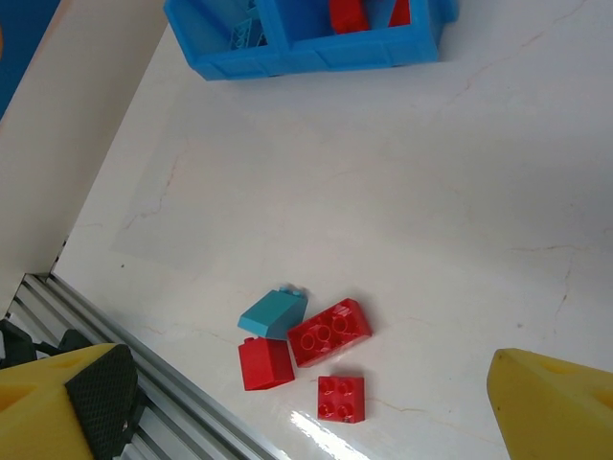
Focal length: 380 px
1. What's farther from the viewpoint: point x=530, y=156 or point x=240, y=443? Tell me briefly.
Probably point x=240, y=443.
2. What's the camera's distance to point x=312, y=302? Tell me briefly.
About 342 millimeters.
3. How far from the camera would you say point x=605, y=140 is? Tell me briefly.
259 millimeters from the camera.
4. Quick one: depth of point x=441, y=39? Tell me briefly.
About 354 millimeters from the camera.
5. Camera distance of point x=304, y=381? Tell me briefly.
Depth: 323 millimeters.
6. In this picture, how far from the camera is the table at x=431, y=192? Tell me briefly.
The camera is 314 millimeters from the table at x=431, y=192.
